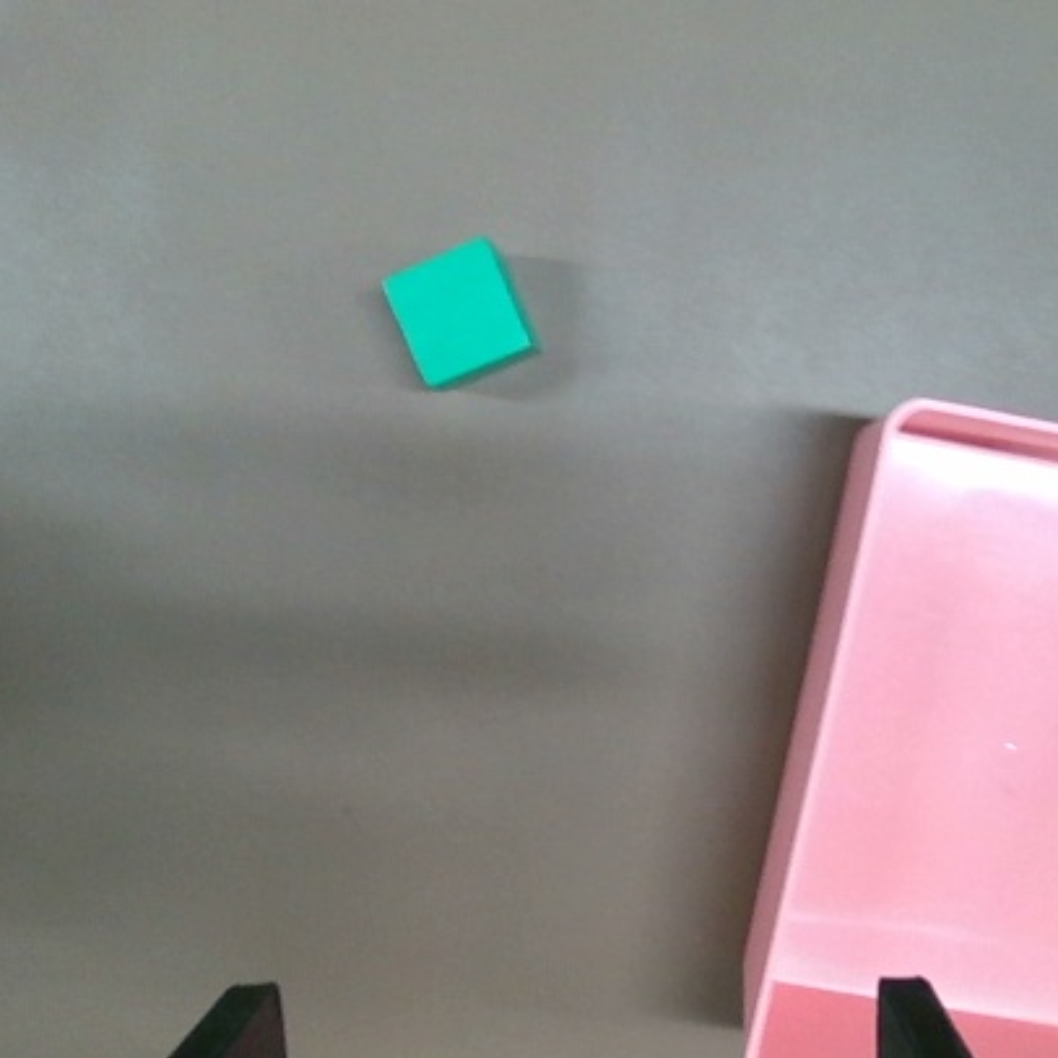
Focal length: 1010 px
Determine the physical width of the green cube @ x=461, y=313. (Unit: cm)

Approx. 5 centimeters.

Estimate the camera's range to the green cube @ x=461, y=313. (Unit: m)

Approx. 0.42 meters.

